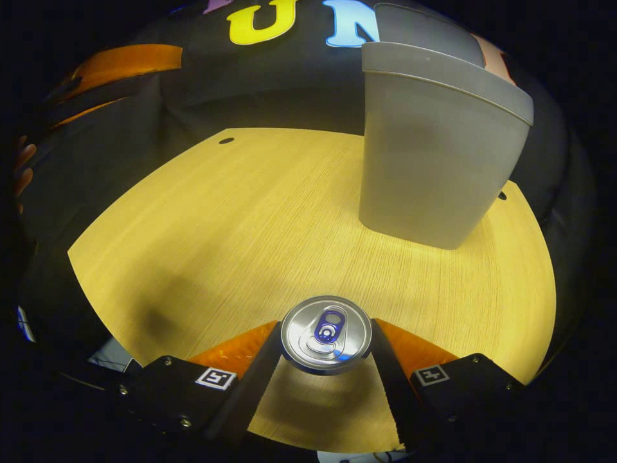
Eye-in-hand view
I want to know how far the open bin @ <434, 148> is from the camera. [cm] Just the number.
17
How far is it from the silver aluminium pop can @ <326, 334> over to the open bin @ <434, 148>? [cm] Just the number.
22
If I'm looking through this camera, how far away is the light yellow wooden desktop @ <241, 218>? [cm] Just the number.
32
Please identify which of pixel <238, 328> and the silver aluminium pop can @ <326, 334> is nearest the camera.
silver aluminium pop can @ <326, 334>
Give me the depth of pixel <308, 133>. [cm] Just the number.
58
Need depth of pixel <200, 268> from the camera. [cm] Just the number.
25
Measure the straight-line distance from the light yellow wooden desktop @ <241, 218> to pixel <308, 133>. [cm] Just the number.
43
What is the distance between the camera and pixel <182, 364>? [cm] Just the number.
6
